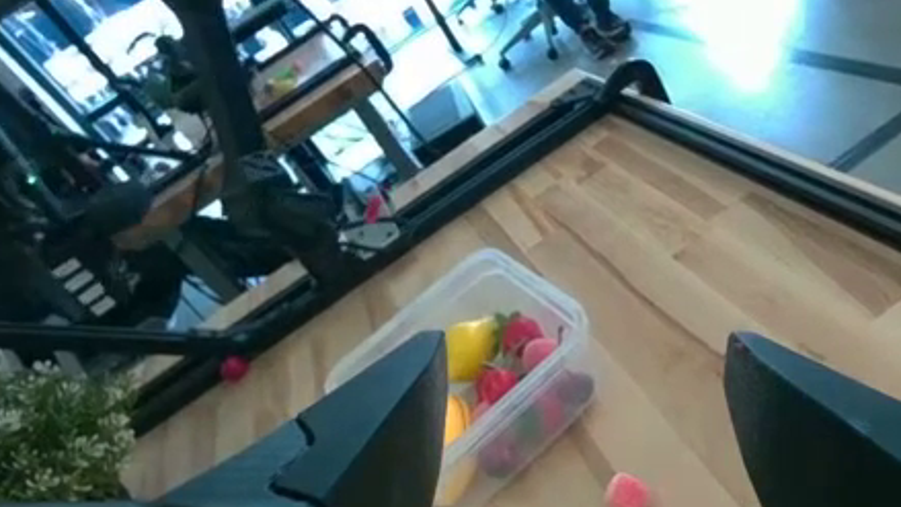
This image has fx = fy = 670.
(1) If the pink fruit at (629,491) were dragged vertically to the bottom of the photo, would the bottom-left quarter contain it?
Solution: no
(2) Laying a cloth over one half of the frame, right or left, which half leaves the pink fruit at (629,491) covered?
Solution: right
